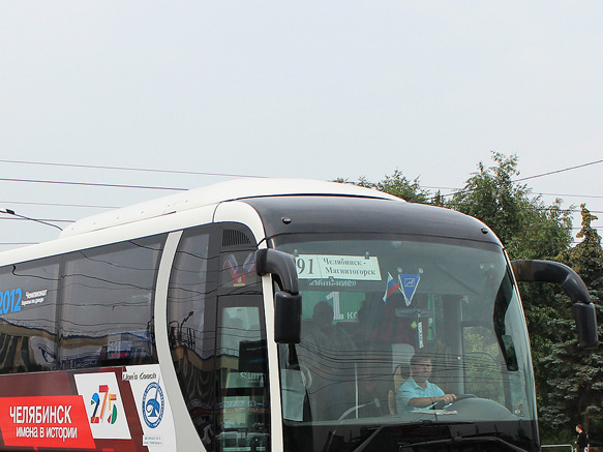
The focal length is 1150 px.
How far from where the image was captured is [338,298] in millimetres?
8244

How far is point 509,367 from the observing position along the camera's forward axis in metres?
8.74

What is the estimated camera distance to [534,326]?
52213 mm

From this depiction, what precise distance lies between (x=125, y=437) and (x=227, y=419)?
1.40 m

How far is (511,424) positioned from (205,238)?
2.68m

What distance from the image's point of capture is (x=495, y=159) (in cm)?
5803

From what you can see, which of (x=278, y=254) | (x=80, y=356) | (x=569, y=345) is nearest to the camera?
(x=278, y=254)

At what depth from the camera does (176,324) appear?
891 centimetres

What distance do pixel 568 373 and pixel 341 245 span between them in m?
40.1

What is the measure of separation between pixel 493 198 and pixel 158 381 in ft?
161

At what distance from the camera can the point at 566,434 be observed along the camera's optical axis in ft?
158

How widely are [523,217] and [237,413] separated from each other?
50072 millimetres

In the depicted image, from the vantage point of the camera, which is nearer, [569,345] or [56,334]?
[56,334]

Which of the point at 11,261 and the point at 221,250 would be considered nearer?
the point at 221,250

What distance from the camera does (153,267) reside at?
937 cm

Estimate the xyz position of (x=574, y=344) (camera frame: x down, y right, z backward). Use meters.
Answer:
(4.62, 10.51, -45.57)

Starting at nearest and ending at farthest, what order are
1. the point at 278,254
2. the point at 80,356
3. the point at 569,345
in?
the point at 278,254 → the point at 80,356 → the point at 569,345

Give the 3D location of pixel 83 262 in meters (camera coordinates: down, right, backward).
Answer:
(0.32, -1.97, -10.31)

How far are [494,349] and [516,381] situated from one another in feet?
0.94

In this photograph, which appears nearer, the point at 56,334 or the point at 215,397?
the point at 215,397

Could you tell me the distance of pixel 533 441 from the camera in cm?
877

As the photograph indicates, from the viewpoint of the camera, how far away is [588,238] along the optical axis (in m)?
47.6

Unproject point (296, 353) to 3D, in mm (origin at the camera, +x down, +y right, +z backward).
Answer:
(878, -36, -7963)
